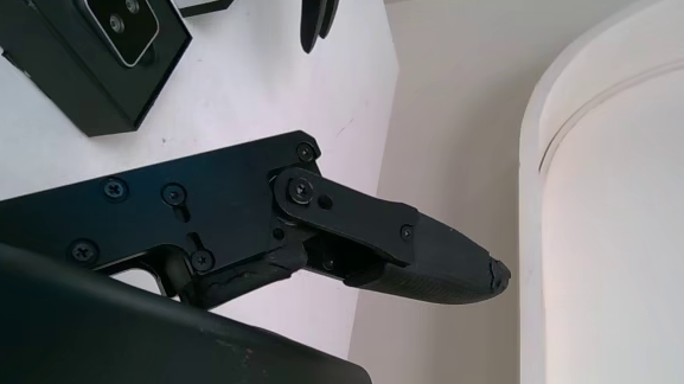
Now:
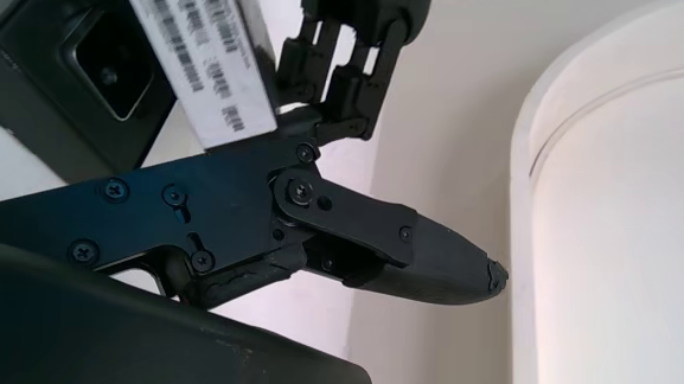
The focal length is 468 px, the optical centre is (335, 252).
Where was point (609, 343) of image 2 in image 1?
[622, 328]
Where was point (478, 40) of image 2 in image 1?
[489, 36]
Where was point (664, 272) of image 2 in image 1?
[678, 257]
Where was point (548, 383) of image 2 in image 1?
[559, 369]
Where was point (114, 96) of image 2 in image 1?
[122, 43]
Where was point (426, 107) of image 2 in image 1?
[437, 101]
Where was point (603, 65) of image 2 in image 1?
[614, 55]
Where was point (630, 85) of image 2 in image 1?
[642, 75]
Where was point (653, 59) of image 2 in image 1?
[666, 49]
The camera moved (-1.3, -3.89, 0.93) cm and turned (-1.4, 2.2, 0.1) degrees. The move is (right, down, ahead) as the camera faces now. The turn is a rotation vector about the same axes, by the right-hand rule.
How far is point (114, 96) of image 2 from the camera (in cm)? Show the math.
In image 1: (122, 43)
Lens distortion: small
Corrected for the turn = (122, 43) rotated by (1.4, -2.2, -0.1) degrees = (97, 25)
Shift in y = 25 − 96 = -71 px
Pixels from centre = 25 − 252 = -227 px
Depth = (focal length × move down − pixels from centre × move ahead) ÷ shift = (468 × (-3.89) − (-227) × 0.93) ÷ (-71) = (-1820.52 − (-211.11)) ÷ (-71) = -1609.41 ÷ (-71) = 22.7 cm
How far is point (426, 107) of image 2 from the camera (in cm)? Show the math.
In image 1: (437, 101)
Lens distortion: small
Corrected for the turn = (437, 101) rotated by (1.4, -2.2, -0.1) degrees = (419, 89)
Shift in y = 89 − 107 = -18 px
Pixels from centre = 89 − 252 = -163 px
Depth = (focal length × move down − pixels from centre × move ahead) ÷ shift = (468 × (-3.89) − (-163) × 0.93) ÷ (-18) = (-1820.52 − (-151.59)) ÷ (-18) = -1668.93 ÷ (-18) = 92.7 cm
